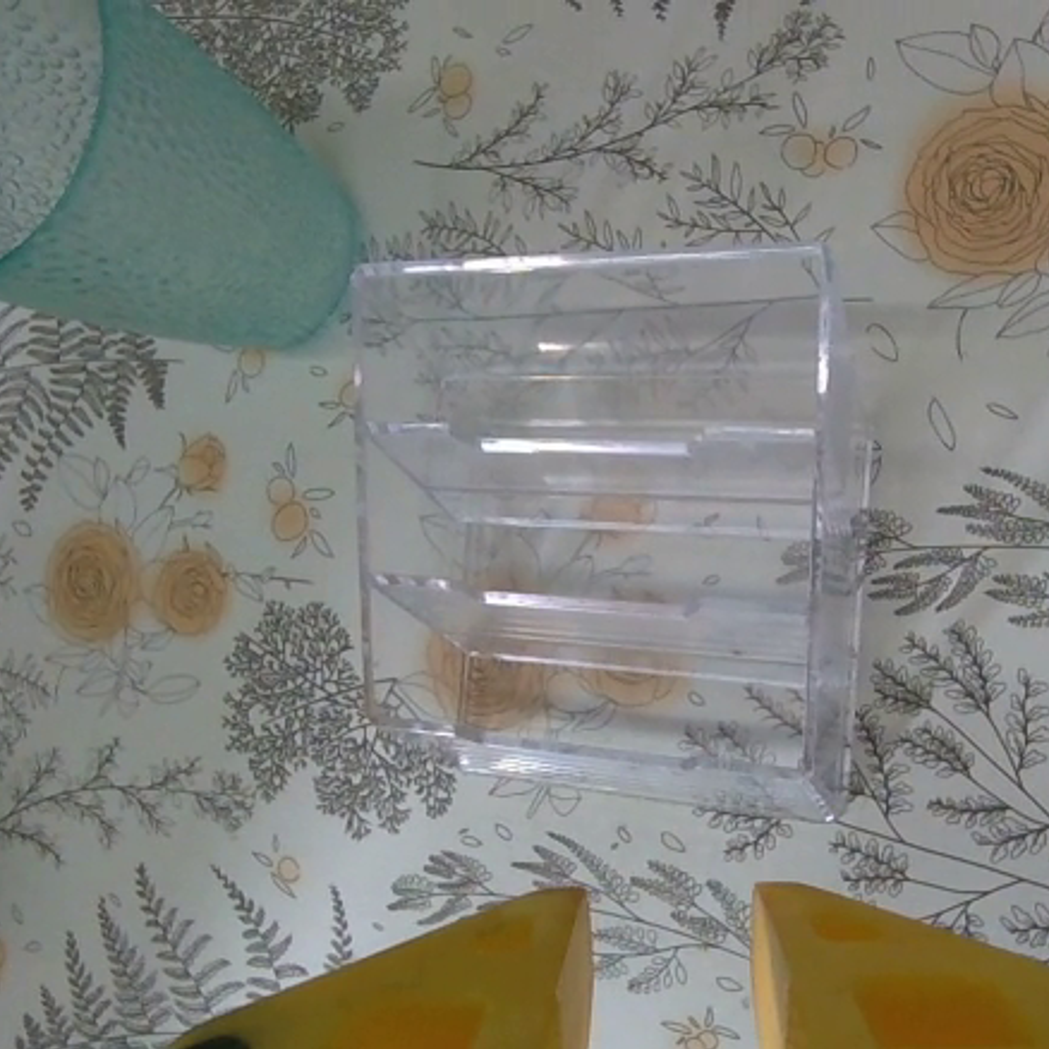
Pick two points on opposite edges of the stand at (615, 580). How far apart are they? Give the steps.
True span ≈ 13.6 cm
Edges: (609, 253), (619, 790)
Apparent span = √((619 − 609)² + (790 − 253)²) = 537 px
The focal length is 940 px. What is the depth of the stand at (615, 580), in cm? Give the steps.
Distance from the camera = focal length × true span / apparent span = 940 × 13.6 / 537 = 23.8 cm
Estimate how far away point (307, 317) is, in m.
0.26
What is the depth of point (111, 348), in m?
0.30
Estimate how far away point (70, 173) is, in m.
0.18
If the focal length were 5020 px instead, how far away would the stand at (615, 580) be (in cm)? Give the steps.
Distance from the camera = focal length × true span / apparent span = 5020 × 13.6 / 537 = 127.1 cm
